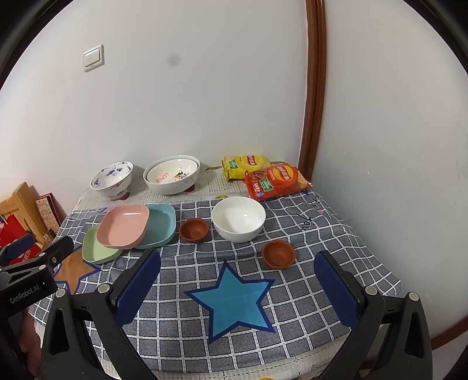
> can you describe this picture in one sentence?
a wide-angle view of a checked cloth with a blue star pattern, set with colourful plates, bowls, small brown dishes and two bright snack packets near a white wall, with black gripper parts at the edges.
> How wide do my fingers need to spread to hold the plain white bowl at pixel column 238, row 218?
119 mm
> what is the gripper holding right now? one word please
nothing
